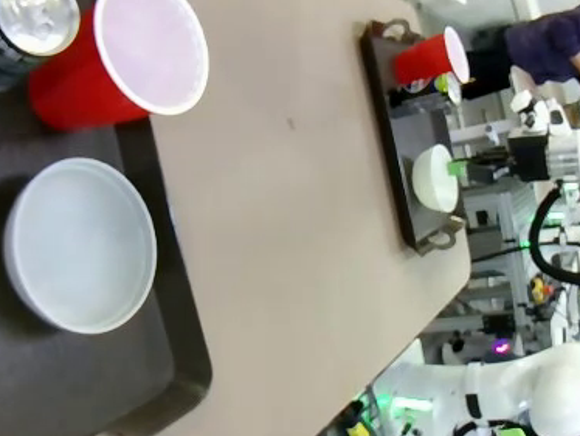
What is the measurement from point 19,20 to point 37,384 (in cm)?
23.7

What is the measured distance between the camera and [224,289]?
529 millimetres

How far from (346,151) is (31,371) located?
531mm

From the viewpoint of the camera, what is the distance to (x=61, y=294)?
14.00 inches

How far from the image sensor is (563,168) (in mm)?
828

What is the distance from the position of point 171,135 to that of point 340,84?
1.178ft

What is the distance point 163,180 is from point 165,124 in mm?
74

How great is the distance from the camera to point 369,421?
39.82 inches

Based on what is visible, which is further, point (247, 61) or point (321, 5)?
point (321, 5)

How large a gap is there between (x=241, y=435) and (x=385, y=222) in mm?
430

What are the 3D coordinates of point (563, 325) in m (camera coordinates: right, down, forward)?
(1.375, 0.531, 2.567)

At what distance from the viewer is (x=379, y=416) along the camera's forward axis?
40.66 inches

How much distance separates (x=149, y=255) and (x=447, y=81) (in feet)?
2.18

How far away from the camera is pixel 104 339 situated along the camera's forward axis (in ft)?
1.32

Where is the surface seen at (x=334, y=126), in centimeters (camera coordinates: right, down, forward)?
(5.9, -12.4, 75.2)

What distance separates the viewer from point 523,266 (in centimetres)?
254.2

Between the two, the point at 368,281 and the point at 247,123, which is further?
the point at 368,281

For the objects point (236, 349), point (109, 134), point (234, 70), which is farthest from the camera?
point (234, 70)

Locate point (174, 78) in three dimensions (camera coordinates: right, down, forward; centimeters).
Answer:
(-7.9, -9.5, 37.0)

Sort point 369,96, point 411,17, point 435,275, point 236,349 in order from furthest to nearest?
point 411,17
point 435,275
point 369,96
point 236,349

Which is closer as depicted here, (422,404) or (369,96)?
(369,96)

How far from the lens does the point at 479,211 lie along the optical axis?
2755 millimetres

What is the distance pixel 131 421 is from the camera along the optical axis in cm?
40.4
